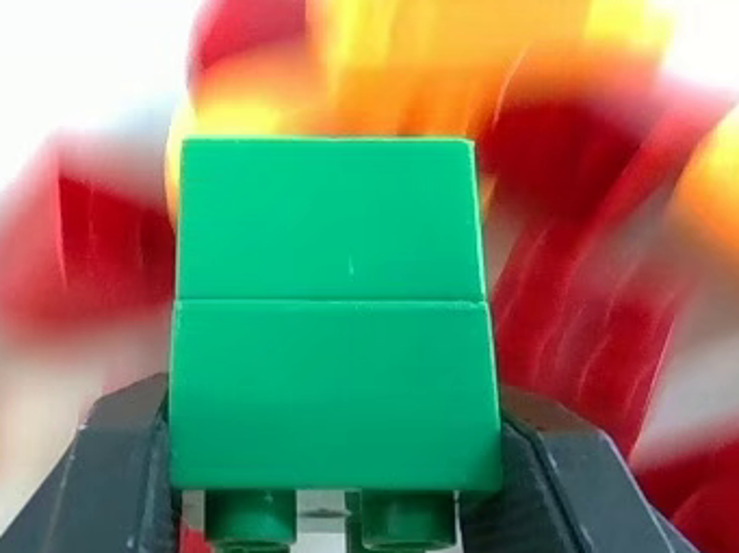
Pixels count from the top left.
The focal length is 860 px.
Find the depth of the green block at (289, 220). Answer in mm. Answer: 91 millimetres
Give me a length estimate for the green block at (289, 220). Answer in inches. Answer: 1.2 inches
